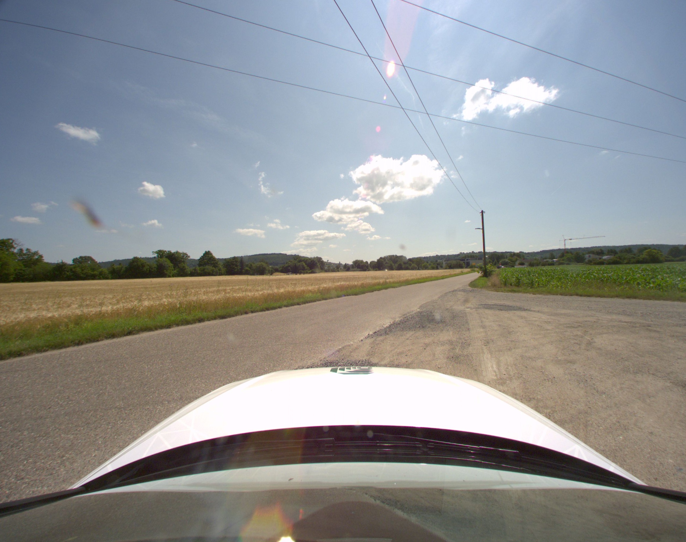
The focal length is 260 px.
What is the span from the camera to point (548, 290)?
41.3 ft

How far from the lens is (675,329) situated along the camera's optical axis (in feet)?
18.3

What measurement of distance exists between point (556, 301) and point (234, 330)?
11.6 meters

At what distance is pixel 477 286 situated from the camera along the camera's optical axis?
57.1 feet

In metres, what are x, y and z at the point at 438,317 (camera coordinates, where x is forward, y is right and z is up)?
(7.47, 2.65, -1.38)

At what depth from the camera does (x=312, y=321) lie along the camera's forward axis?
7175 mm

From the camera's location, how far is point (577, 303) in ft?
31.1

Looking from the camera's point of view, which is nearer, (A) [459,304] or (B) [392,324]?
(B) [392,324]

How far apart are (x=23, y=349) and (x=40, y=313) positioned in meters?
3.29

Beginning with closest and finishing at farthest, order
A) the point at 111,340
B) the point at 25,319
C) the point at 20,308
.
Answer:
1. the point at 111,340
2. the point at 25,319
3. the point at 20,308

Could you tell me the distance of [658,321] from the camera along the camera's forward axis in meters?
6.53

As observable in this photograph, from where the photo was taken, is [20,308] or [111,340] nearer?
[111,340]

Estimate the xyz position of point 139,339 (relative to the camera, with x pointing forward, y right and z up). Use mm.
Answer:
(5630, -4568, -1524)

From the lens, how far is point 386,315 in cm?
829

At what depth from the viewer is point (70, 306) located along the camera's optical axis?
25.6ft

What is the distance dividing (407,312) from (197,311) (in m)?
7.31

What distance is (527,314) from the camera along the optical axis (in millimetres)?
7862

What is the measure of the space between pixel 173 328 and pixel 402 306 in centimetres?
755

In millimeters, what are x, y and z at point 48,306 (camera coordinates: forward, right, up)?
(7639, -8901, -1098)

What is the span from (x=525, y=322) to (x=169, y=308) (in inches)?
422

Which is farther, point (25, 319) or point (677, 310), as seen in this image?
point (677, 310)

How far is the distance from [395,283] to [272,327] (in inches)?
745

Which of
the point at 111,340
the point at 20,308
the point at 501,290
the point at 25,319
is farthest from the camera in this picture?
the point at 501,290
